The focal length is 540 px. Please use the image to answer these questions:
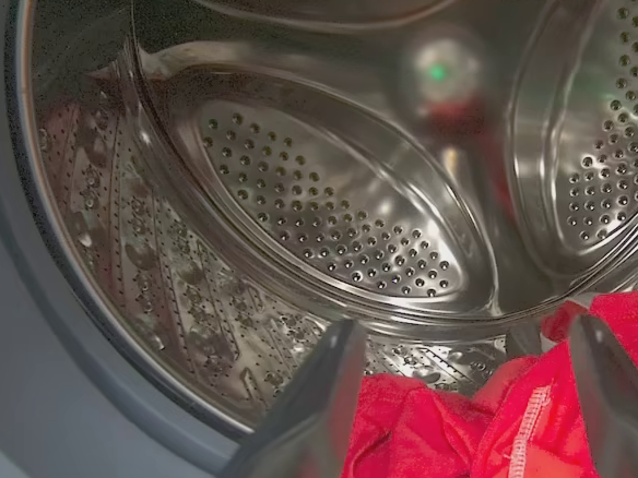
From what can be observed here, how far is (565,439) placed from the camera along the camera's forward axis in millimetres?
198

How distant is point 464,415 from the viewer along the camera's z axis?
0.236m

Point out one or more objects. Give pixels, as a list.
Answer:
- steel drum (335, 191)
- clothes (509, 474)

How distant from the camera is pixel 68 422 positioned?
0.240 metres

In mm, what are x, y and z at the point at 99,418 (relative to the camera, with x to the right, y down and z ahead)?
(-92, 78, 254)

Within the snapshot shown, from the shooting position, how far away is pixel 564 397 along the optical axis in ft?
0.668

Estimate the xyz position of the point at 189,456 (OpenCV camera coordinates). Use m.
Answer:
(-0.060, 0.105, 0.270)

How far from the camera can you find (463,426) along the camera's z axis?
9.02 inches

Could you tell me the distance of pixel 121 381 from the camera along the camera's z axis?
280 millimetres

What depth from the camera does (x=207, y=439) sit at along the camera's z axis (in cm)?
28.3

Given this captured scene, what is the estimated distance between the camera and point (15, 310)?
24.6 centimetres
